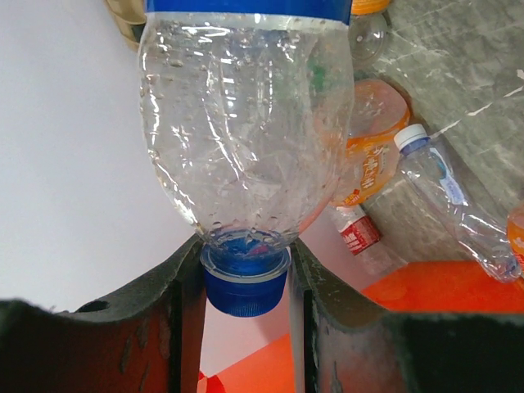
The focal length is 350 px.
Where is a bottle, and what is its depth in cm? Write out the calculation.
Position in the image: (474, 228)
Edge pixels: (400, 132), (515, 279)
Size in the image = sqrt((515 - 400)^2 + (279 - 132)^2) = 187 px
Actual size: about 17.6 cm
Distance from the camera = focal length * actual size / size in the image = 350 * 17.6 / 187 = 32.9 cm
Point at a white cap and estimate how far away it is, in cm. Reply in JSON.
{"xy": [414, 133], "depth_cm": 36.2}
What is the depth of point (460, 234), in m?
0.346
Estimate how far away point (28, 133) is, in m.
0.645
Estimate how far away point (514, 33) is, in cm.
25.2
